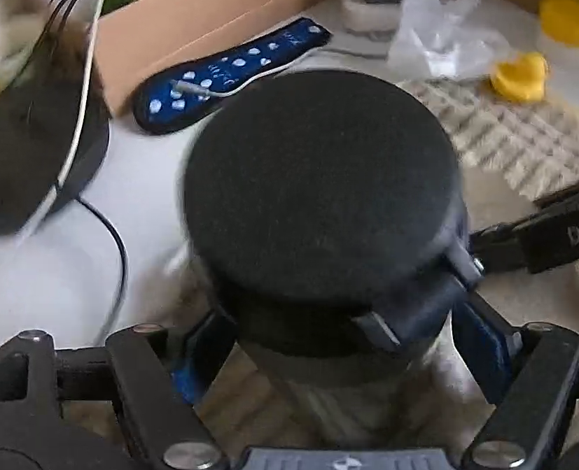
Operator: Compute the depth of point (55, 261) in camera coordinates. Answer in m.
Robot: 0.35m
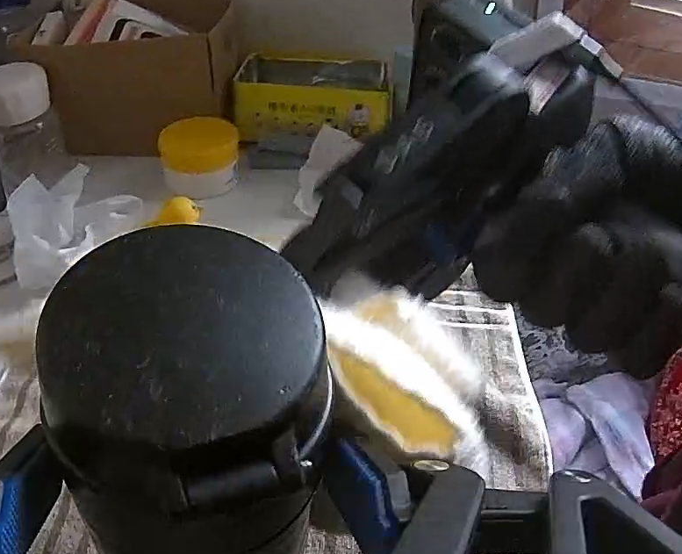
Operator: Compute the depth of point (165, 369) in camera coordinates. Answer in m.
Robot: 0.11m
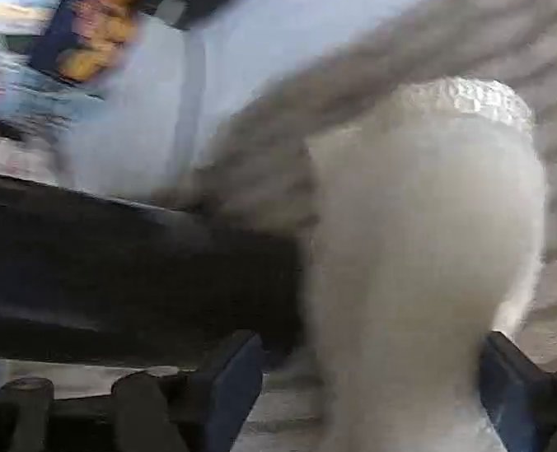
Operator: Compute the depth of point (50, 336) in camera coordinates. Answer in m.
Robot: 0.18m
